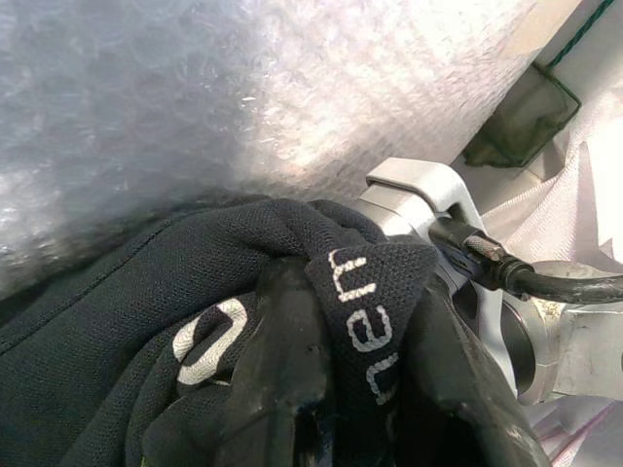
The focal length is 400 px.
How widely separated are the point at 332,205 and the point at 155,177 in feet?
0.158

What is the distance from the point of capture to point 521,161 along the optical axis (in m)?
0.469

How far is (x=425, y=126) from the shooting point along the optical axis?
176mm

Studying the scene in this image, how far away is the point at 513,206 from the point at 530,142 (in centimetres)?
10.8

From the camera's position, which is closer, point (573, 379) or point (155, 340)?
point (155, 340)

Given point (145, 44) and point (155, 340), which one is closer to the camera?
point (145, 44)

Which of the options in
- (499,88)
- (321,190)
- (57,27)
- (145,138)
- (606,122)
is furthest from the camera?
(606,122)

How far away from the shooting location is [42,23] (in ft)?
0.202

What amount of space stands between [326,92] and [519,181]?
45.1 cm

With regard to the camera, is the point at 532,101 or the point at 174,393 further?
the point at 532,101

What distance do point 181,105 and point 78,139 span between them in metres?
0.022

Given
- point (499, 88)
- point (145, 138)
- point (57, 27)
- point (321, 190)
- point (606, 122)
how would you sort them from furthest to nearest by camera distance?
1. point (606, 122)
2. point (499, 88)
3. point (321, 190)
4. point (145, 138)
5. point (57, 27)

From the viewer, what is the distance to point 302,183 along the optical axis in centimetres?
14.2

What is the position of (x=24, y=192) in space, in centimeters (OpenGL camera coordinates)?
(-6.1, 0.8, -8.3)

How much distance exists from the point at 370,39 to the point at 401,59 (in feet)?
0.063

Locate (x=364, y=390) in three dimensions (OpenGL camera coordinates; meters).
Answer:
(0.008, -0.026, -0.064)

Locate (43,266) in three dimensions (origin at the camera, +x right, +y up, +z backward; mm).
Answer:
(-69, -9, -100)

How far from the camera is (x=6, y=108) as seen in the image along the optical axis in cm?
6.8

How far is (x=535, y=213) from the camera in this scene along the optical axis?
345 mm

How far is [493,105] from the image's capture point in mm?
222

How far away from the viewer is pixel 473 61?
0.513 feet

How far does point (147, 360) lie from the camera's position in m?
0.097

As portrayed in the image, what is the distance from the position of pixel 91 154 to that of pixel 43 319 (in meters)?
0.046
